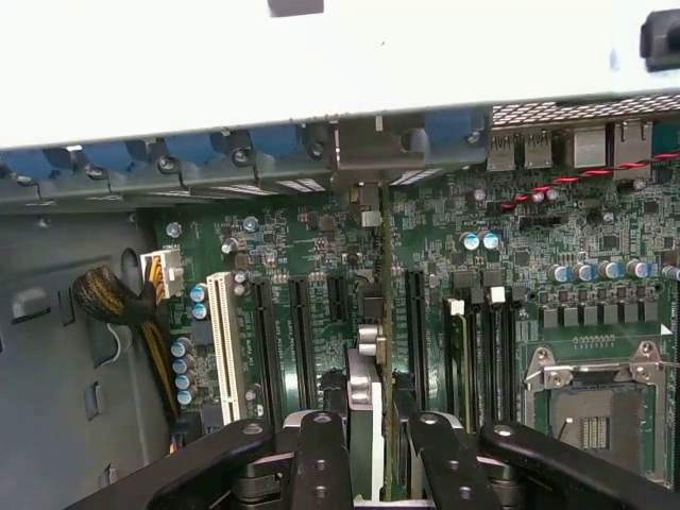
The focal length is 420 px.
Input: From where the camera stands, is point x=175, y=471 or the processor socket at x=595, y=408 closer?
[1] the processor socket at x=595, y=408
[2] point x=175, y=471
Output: 2
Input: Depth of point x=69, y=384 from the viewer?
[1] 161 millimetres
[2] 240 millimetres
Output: 1
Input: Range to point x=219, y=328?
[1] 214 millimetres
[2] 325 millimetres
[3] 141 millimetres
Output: 1
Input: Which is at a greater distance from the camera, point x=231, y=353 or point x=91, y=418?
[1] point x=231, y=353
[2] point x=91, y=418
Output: 1
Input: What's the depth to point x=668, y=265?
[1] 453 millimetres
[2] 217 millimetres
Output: 2
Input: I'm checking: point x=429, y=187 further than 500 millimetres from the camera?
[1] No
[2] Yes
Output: 1
